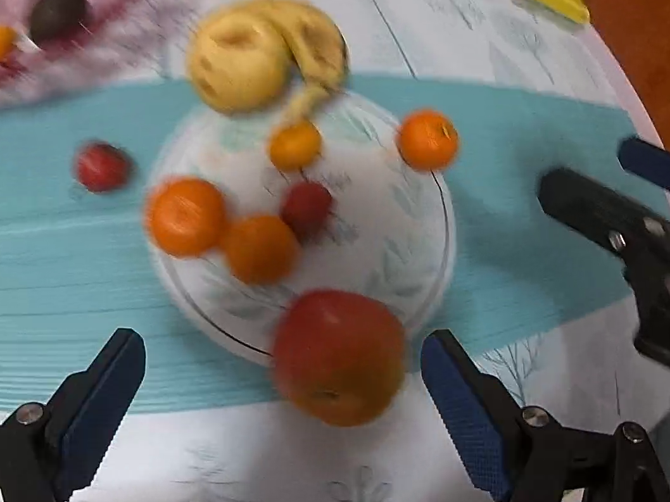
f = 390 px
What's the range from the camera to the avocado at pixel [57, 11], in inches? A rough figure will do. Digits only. 9
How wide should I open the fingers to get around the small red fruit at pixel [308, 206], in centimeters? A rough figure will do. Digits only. 3
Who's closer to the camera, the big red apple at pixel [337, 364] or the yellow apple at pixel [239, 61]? big red apple
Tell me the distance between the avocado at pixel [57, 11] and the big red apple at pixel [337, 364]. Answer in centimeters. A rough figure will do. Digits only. 30
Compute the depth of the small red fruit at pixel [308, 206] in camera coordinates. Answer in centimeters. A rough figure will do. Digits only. 21
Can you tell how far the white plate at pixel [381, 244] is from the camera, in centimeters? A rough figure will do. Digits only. 24
